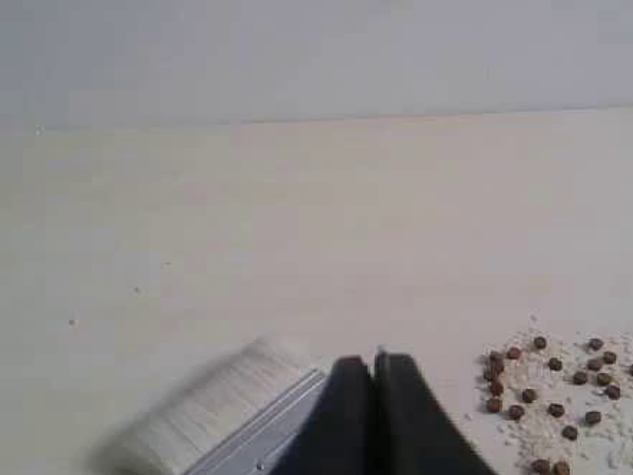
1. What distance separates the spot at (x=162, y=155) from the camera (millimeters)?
612 mm or so.
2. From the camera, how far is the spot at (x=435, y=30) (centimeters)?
Roughly 63.6 cm from the viewpoint.
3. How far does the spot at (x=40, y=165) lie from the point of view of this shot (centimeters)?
59.9 cm or so.
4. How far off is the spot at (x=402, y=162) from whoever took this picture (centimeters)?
Close to 60.0 cm.
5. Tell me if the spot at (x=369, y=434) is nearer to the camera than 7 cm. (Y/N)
N
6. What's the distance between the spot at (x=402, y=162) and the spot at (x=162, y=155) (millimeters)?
It's about 205 mm.
